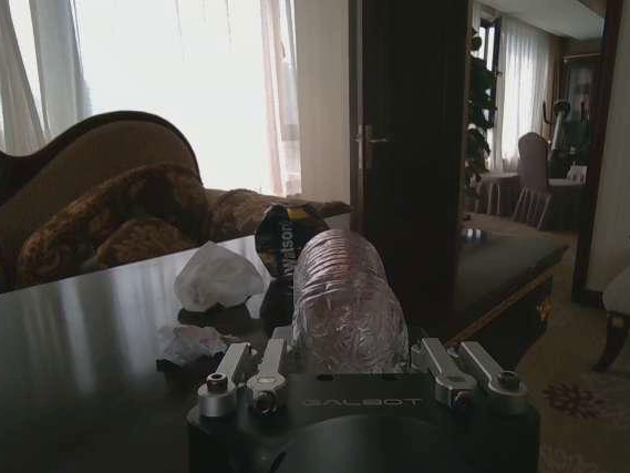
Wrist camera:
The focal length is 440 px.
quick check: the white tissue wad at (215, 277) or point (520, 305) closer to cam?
the white tissue wad at (215, 277)
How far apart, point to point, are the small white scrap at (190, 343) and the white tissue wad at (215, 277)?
around 119 millimeters
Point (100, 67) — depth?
around 2261 millimeters
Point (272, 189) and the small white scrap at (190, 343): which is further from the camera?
point (272, 189)
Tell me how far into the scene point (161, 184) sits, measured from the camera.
around 1662 millimeters
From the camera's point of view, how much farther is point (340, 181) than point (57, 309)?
around 1974 millimeters
